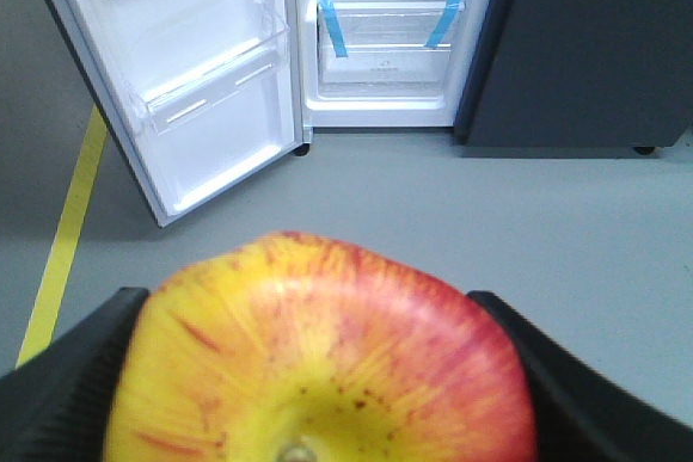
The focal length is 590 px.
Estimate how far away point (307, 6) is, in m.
1.161
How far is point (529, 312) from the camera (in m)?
1.205
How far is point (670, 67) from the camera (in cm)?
116.6
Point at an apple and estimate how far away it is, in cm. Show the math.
Position in the image: (299, 362)
Opposite edges: (124, 361), (519, 361)
Size in pixels = 519 - 124 = 395 px
Real size ≈ 6.0 cm
Distance from the camera = focal length × real size / size in pixels = 590 × 6.0 / 395 = 9.0 cm
